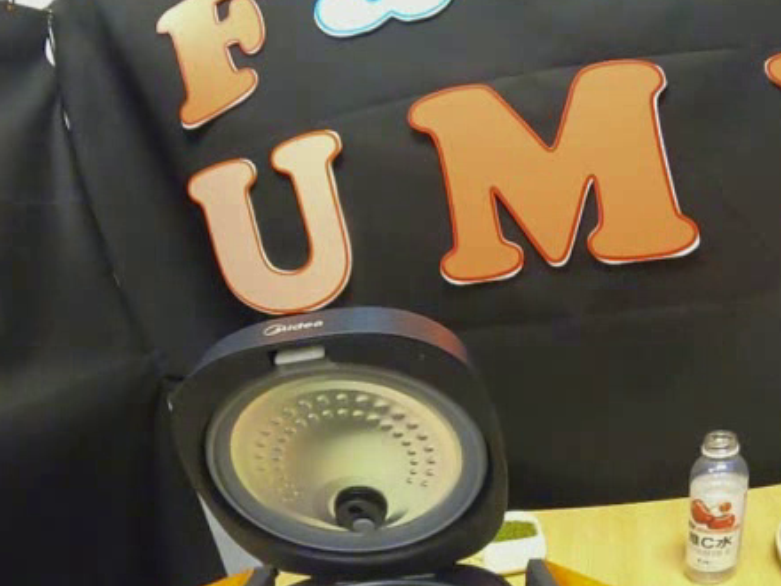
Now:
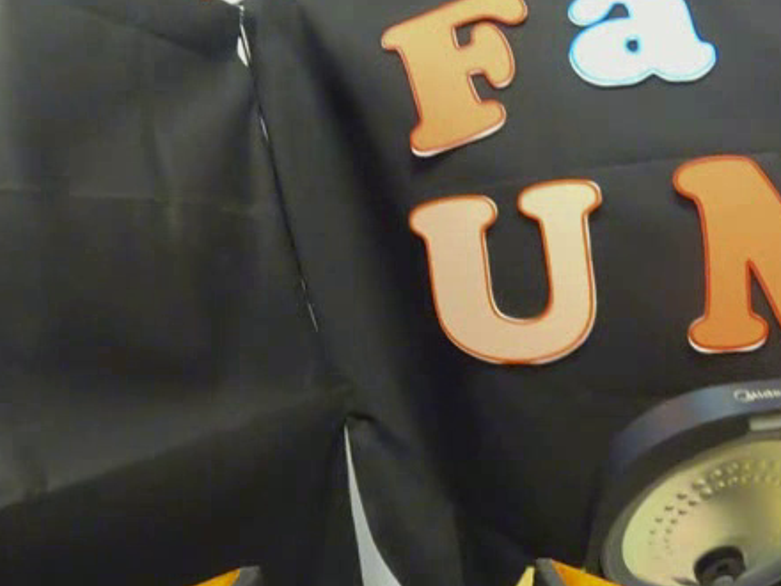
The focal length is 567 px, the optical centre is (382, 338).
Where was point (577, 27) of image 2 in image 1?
out of view
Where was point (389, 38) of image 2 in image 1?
[163, 22]
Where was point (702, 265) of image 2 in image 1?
[445, 198]
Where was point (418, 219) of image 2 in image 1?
[194, 187]
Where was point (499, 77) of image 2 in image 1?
[251, 44]
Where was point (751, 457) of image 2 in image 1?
[321, 392]
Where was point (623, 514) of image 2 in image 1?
[211, 450]
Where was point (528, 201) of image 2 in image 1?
[279, 158]
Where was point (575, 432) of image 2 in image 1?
hidden
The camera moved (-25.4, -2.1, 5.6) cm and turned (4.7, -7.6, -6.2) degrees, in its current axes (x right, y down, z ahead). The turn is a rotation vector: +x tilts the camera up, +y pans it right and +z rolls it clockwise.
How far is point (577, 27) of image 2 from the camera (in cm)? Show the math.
Same point in image 1: out of view, so can't triangulate
Depth ≈ 78.3 cm
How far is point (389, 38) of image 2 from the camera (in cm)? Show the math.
Same point in image 1: (163, 22)
Lens distortion: too large to triangulate
Depth ≈ 97.1 cm
